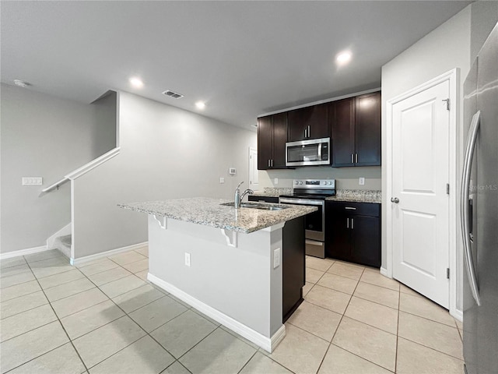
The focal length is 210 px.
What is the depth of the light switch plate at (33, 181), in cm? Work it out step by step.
Edges: (21, 181), (42, 181)
Real size ≈ 32.8 cm
Size in pixels = 42 − 21 = 21 px
Distance from the camera = focal length × real size / size in pixels = 210 × 32.8 / 21 = 328.0 cm
